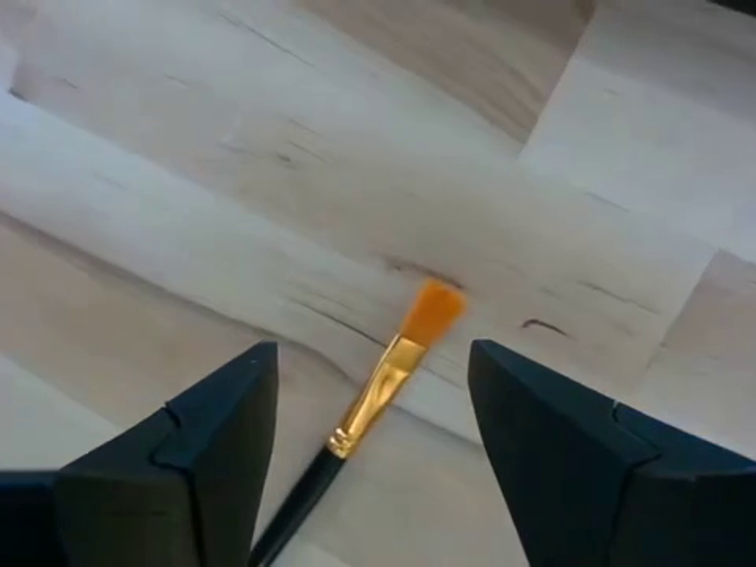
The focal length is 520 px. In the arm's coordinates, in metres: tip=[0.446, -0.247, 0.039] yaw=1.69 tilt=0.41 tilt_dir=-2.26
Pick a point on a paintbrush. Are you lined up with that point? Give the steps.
Paintbrush: at (440, 304)
Spot straight below the gripper: (413, 336)
Offset right in the image ≈ 0.007 m
Offset up in the image ≈ 0.009 m
Image right, in the arm's axes = (cos(yaw), sin(yaw)) = (cos(1.69), sin(1.69)) = (-0.119, 0.993)
Image up, in the arm's axes = (-sin(yaw), cos(yaw)) = (-0.993, -0.119)
Move = offset right × image right + offset up × image up = 0.007 × (-0.119, 0.993) + 0.009 × (-0.993, -0.119) = (-0.010, 0.006) m
New position = tip + move = (0.446, -0.247) + (-0.010, 0.006) = (0.436, -0.241) m
Length of the move = √((-0.010)² + 0.006²) = 0.012 m
Lined up (within 0.02 m)? 0.012 < 0.02, so yes
